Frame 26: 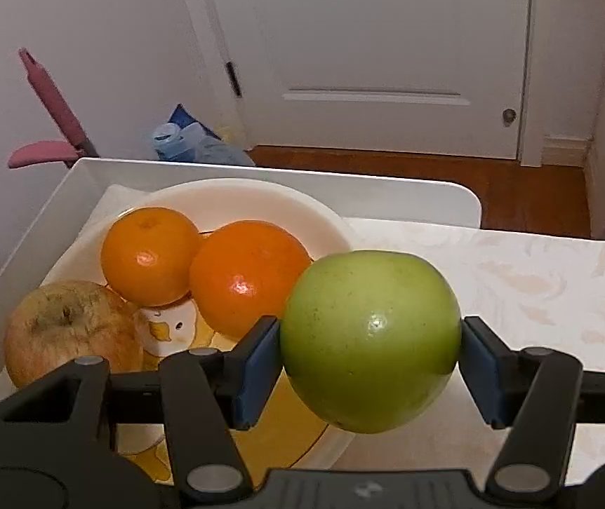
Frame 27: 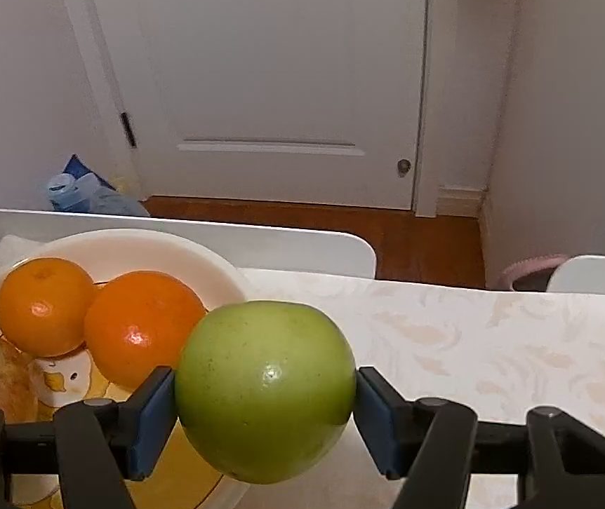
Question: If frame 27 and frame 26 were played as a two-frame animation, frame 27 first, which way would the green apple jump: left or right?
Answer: Right.

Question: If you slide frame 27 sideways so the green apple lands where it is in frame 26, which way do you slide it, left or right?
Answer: Right.

